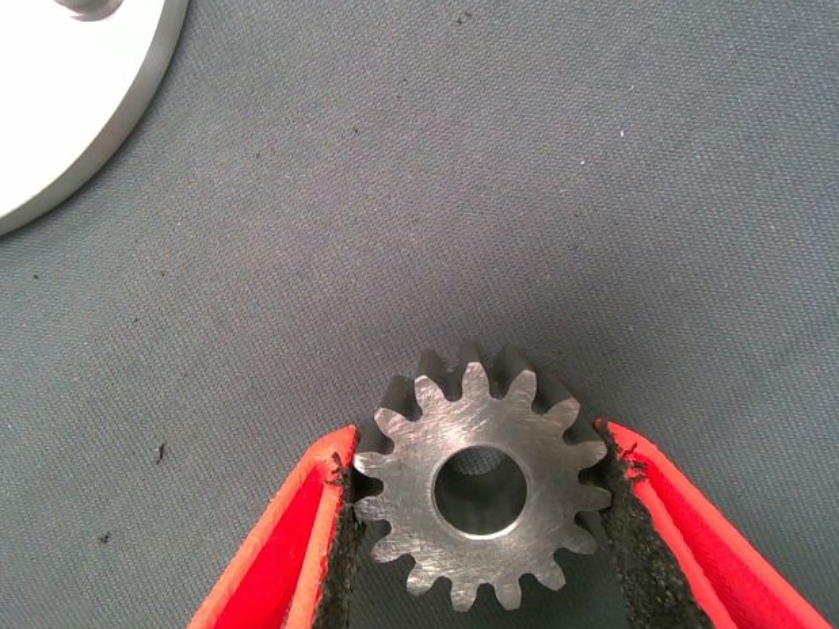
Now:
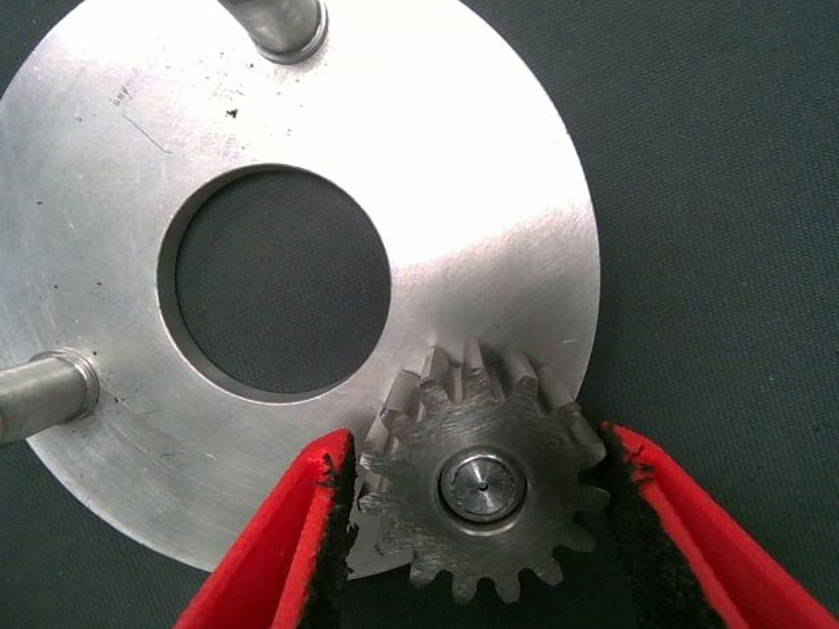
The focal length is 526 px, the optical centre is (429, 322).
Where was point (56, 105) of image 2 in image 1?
out of view
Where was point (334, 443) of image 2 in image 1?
on the gripper
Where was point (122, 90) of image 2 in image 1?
out of view
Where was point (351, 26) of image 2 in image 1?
out of view
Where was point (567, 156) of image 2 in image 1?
out of view
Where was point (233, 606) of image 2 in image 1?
on the gripper
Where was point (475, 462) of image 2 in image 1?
moved
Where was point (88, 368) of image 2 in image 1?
out of view
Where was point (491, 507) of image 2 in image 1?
moved
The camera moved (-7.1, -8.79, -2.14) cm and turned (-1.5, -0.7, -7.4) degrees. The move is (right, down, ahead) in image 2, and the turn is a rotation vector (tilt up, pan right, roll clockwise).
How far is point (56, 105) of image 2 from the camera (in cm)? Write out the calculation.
Match in image 1: out of view, so can't triangulate
Depth by eye: about 10.7 cm
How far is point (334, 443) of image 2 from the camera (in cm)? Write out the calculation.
Match in image 1: it moves with the camera, so can't triangulate
Depth by eye: about 8.8 cm
